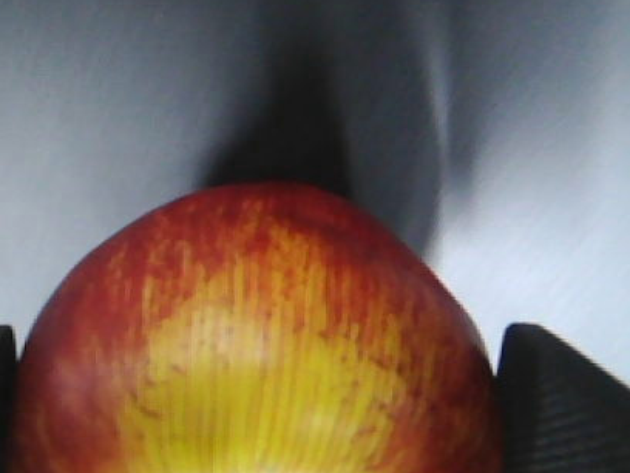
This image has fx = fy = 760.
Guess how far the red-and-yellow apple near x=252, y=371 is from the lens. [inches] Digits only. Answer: 3.7
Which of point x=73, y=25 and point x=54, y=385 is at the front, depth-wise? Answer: point x=54, y=385
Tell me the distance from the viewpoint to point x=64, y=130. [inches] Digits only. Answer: 6.3
